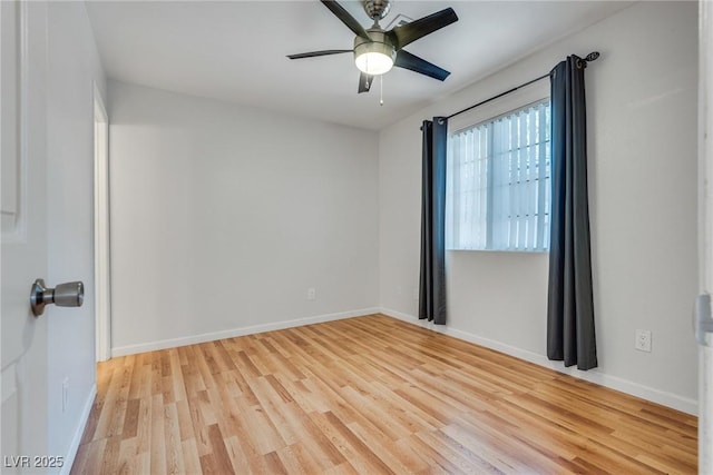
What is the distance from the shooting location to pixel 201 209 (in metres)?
3.24

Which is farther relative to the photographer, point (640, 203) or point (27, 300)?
point (640, 203)

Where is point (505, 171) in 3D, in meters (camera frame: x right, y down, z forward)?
(1.28, -0.57, 2.80)

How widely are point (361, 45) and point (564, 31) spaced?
1538mm

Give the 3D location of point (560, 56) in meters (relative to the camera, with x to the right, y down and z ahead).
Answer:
(1.53, -1.36, 2.42)

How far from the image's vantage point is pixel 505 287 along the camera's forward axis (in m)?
2.83

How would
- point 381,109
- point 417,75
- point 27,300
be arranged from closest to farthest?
1. point 27,300
2. point 417,75
3. point 381,109

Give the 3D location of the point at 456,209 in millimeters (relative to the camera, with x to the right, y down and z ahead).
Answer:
(1021, -285, 3322)

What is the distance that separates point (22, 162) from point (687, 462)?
2.53m

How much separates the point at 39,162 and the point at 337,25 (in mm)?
2096

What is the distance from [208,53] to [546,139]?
2694 mm

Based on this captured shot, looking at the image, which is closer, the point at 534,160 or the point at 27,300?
the point at 27,300

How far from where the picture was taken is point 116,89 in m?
2.89

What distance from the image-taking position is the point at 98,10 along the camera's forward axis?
6.68 ft

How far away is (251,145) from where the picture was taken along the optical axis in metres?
3.53

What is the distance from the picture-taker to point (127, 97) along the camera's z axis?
2934 mm

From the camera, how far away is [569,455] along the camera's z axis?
152 cm

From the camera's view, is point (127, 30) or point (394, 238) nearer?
point (127, 30)

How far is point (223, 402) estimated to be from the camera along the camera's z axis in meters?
2.04

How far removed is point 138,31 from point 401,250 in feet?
10.4

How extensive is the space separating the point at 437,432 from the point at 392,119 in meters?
3.39

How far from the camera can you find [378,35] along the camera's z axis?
1903 mm

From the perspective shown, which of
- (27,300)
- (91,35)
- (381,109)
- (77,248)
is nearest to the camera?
(27,300)
